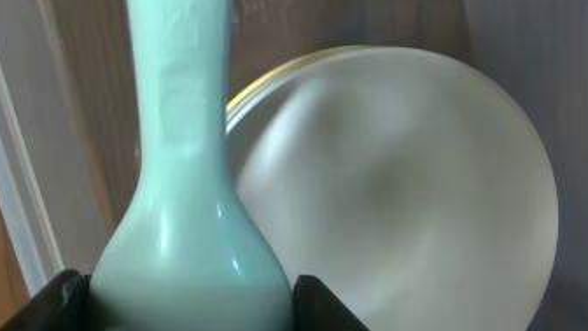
Check whether the distance from the camera to pixel (513, 55) is below 60 cm.
Answer: Yes
What is the distance between pixel (200, 307) and pixel (76, 56), measured point to point (cm)?
Answer: The actual distance between pixel (200, 307) and pixel (76, 56) is close to 14.4 cm.
Pixel (76, 56) or pixel (46, 324), which one's closer?
Answer: Of pixel (46, 324) and pixel (76, 56), the one in front from the camera's view is pixel (46, 324).
am i right that pixel (6, 105) is further from camera than pixel (200, 307)
Answer: Yes
